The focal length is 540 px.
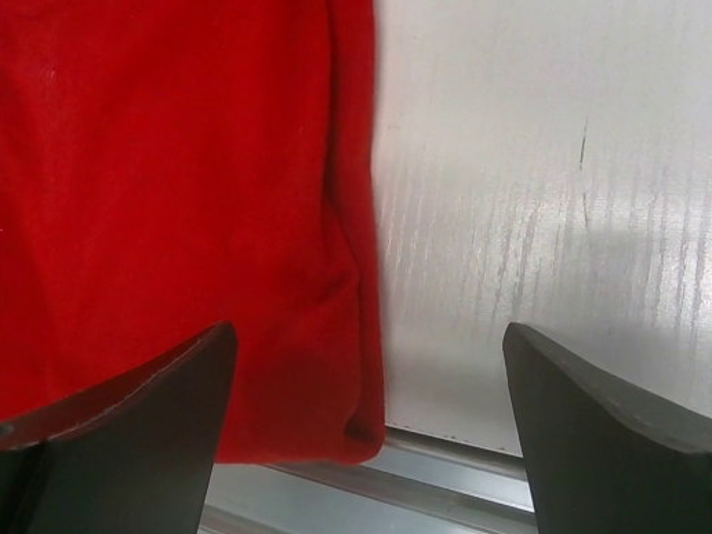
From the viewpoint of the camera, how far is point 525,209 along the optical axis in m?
0.154

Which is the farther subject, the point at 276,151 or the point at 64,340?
the point at 64,340

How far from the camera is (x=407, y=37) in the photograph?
6.74 inches

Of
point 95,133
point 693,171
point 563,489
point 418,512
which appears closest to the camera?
point 563,489

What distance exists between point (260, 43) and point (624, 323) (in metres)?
0.140

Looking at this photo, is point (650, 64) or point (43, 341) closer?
point (650, 64)

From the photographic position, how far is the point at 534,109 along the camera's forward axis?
0.154m

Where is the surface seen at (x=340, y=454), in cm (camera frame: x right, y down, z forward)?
(-0.5, 5.5, 15.6)

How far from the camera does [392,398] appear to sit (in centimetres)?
16.9

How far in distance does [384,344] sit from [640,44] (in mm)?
113

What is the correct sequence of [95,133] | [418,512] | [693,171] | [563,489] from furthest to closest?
[95,133] → [418,512] → [693,171] → [563,489]

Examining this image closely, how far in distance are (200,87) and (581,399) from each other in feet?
0.511

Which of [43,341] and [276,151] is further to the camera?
[43,341]

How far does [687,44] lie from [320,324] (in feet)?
0.419

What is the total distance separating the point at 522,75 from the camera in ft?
0.514

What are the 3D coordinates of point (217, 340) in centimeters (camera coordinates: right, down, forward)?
(-3.4, 1.8, 13.3)

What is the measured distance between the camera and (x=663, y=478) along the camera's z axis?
0.068 m

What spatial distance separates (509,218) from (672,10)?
0.230 feet

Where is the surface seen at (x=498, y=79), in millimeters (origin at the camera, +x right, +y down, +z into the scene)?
(43, -57, 159)

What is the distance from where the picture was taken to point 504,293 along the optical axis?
0.155 metres

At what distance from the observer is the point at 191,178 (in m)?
0.187

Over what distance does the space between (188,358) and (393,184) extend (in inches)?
3.40

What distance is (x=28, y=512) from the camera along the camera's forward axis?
6.1cm
